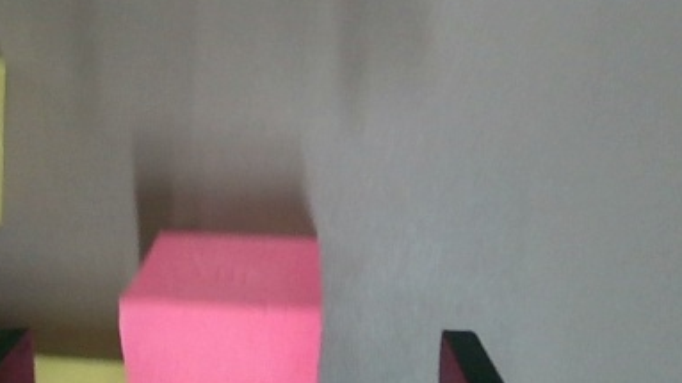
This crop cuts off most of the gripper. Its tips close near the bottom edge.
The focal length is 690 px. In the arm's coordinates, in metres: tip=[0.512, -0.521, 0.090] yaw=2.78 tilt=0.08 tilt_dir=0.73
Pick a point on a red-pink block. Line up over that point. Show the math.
Red-pink block: at (221, 310)
Spot straight below the gripper: (249, 301)
Error right in the picture ≈ -0.007 m
Error up in the picture ≈ -0.001 m
Picture right, in the arm's axes = (cos(yaw), sin(yaw)) = (cos(2.78), sin(2.78)) = (-0.935, 0.354)
Picture up, in the arm's axes = (-sin(yaw), cos(yaw)) = (-0.354, -0.935)
Move = error right * picture right + error up * picture up = -0.007 * (-0.935, 0.354) + (-0.001) * (-0.354, -0.935) = (0.007, -0.002) m
Goal = tip + move = (0.512, -0.521) + (0.007, -0.002) = (0.519, -0.523) m
Length of the move = sqrt(0.007^2 + (-0.002)^2) = 0.007 m
Lined up before moving (within 0.02 m)? 0.007 < 0.02, so yes
